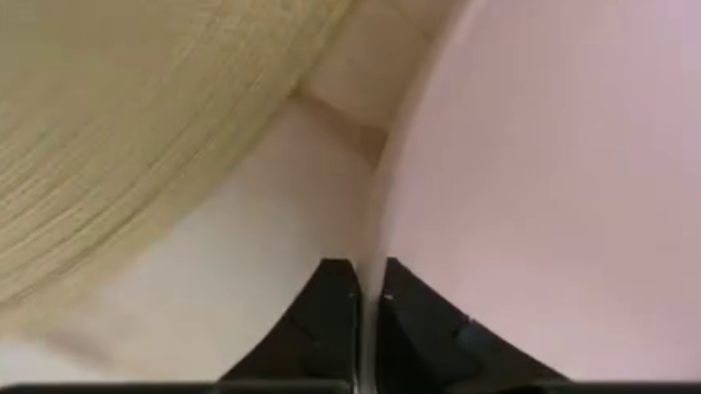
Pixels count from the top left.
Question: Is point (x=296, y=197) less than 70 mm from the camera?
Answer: nope

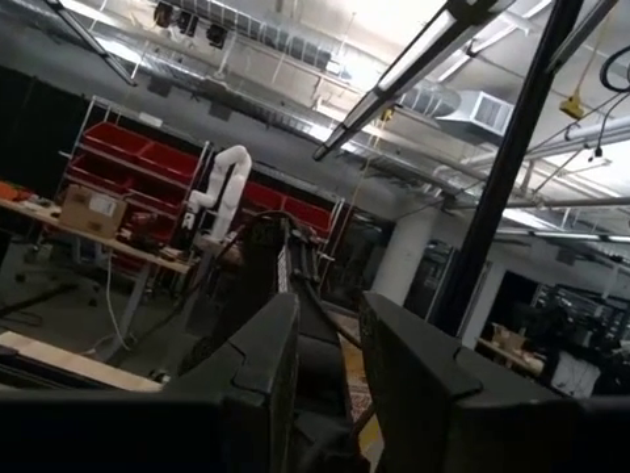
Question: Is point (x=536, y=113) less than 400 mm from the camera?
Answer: nope

